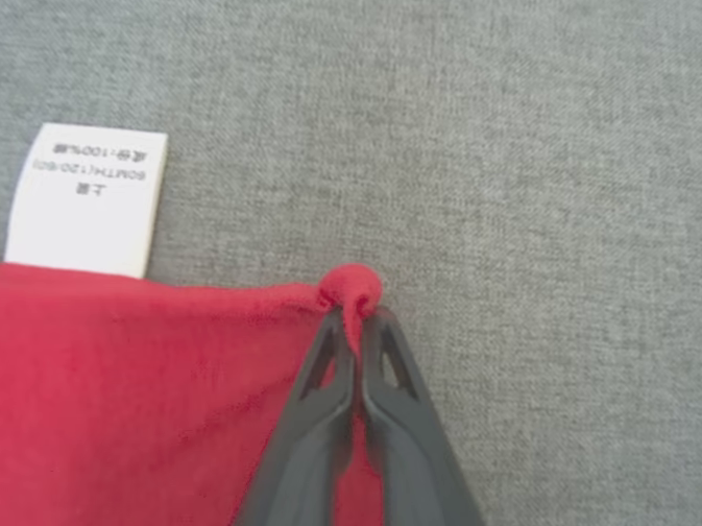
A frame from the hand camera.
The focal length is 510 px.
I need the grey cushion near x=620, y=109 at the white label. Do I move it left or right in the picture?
left
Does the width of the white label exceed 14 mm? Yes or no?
yes
